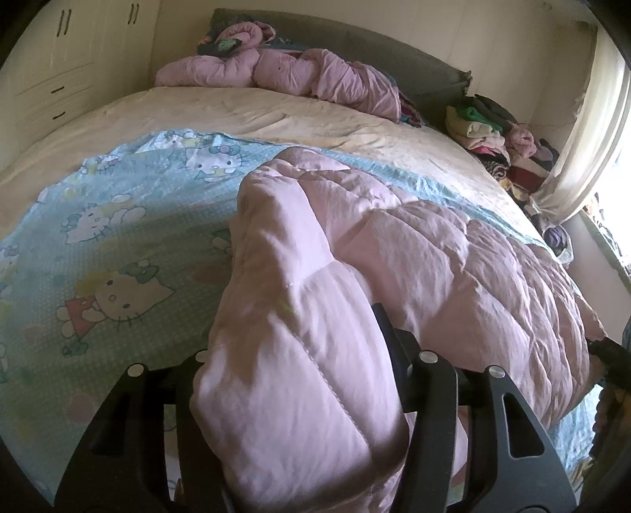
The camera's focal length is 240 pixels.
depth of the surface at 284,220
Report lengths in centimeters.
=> Maybe 10.2 centimeters.
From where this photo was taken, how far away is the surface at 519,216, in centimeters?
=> Around 68.0 centimeters.
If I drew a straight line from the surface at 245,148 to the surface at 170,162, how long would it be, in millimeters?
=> Roughly 129 millimeters.
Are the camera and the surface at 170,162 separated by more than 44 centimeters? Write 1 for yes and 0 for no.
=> 0
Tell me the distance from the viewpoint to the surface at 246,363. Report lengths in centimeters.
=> Maybe 6.1 centimeters.
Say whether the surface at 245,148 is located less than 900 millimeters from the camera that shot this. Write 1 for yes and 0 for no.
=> 1
